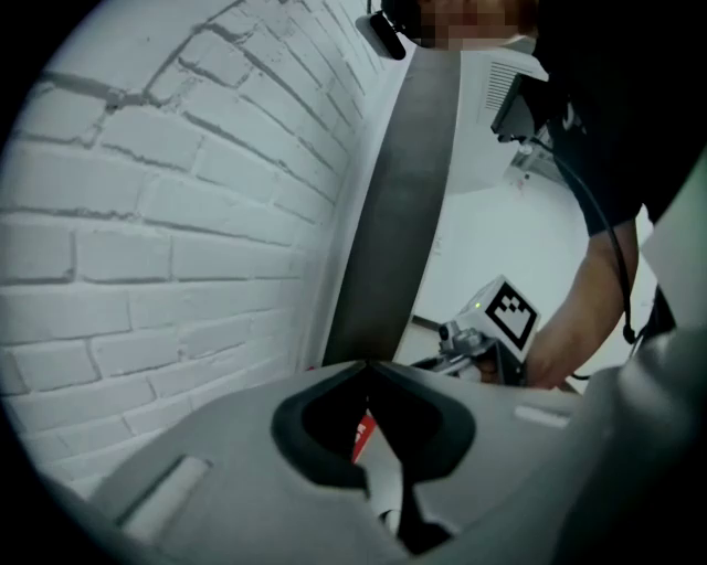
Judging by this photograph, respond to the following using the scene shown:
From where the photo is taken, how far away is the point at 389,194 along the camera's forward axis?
1.309 ft

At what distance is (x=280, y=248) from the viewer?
281 millimetres

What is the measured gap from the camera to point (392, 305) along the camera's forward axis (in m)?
0.403

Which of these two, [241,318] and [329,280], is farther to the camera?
[329,280]

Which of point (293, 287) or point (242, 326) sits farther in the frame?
point (293, 287)

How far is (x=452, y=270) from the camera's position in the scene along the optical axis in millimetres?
2802

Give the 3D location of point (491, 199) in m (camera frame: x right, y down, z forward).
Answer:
(2.577, -1.571, 2.480)

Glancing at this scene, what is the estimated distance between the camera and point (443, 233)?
2894 millimetres

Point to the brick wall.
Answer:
(167, 220)

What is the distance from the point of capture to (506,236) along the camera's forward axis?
2410mm

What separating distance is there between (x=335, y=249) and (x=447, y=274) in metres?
2.980

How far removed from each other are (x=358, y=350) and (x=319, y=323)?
0.130 meters

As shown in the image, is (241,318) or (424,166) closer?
(241,318)

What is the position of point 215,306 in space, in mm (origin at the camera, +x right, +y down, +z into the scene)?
(-203, 37, 200)

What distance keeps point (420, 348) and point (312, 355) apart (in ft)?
10.152

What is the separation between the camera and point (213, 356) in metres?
0.209

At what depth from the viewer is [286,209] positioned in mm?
264

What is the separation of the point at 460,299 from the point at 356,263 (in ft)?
9.810
